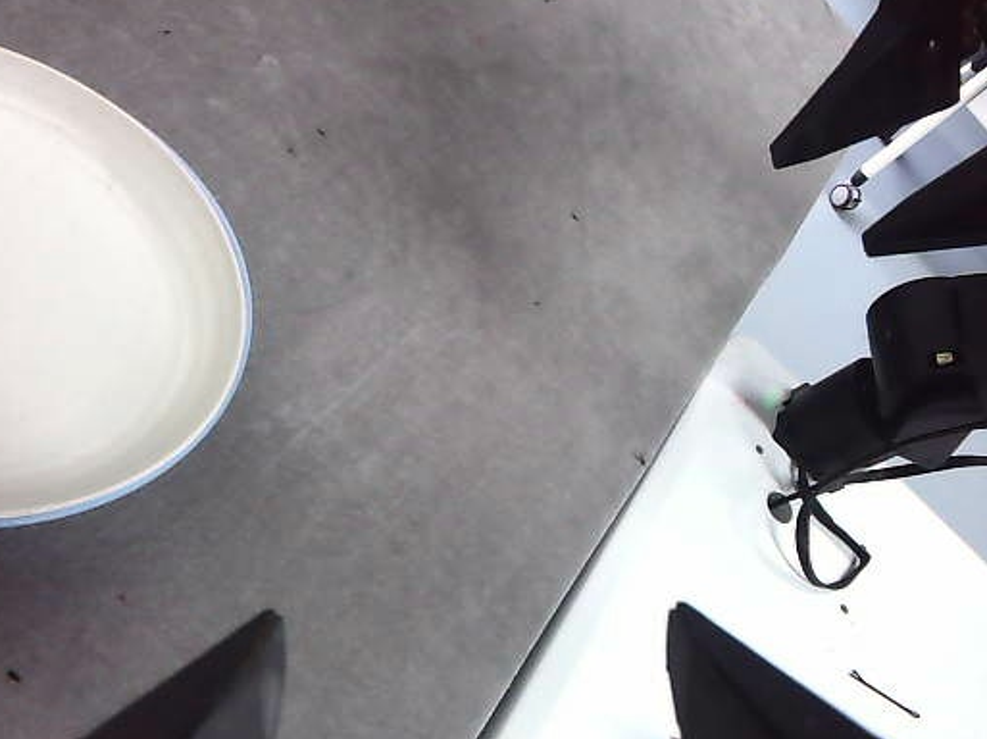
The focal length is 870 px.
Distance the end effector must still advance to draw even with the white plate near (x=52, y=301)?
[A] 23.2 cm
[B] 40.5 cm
A
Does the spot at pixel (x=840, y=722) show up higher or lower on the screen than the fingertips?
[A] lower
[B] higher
A
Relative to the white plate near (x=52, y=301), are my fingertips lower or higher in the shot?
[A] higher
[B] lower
B
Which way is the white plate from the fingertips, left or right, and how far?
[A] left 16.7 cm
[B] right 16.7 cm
A
